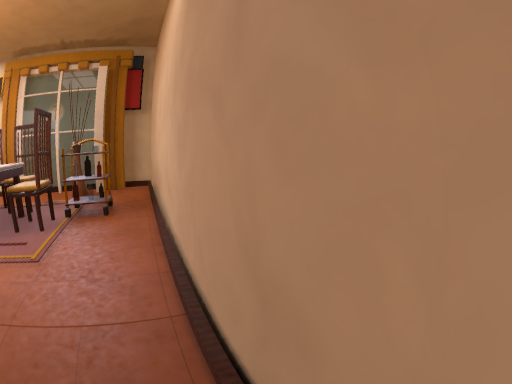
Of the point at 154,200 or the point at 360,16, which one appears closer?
the point at 360,16

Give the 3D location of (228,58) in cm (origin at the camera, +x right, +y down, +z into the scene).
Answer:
(-7.6, -36.8, 58.4)

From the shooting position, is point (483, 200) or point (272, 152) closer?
point (483, 200)

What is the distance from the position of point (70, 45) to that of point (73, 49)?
0.204 metres

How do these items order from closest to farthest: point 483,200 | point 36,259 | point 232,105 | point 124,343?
point 483,200
point 232,105
point 124,343
point 36,259

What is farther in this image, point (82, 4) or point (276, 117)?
point (82, 4)

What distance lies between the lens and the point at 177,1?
1.706 m

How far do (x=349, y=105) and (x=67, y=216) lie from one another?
3.221 metres

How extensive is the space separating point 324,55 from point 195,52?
87.4 cm

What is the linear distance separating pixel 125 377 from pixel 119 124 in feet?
15.160

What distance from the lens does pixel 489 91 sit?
11.3cm

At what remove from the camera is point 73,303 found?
967 mm

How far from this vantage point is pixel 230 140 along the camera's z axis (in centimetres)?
59.6

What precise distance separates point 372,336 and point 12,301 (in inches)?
69.48

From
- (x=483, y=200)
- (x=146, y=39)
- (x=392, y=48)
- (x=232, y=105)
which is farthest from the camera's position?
(x=146, y=39)

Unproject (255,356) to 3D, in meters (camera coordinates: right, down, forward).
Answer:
(-0.001, 0.460, 0.556)

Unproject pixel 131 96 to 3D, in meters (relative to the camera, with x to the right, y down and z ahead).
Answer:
(-2.584, -1.982, 4.206)

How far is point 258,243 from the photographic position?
494mm

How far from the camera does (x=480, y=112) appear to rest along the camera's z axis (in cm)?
12.5

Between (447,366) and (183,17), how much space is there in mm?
1943

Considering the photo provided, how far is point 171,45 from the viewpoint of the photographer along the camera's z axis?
5.883 ft

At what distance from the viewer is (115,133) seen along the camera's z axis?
13.439 feet

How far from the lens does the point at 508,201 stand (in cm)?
11.0
